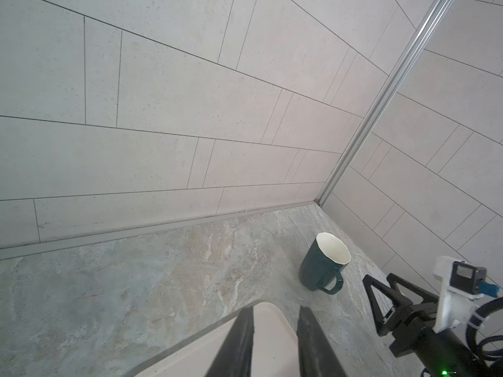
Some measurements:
In the real world, how wide is the dark mug? [cm] Number only. 8.3
Estimate how far from the lens the dark mug is. [cm] Number only. 46.1
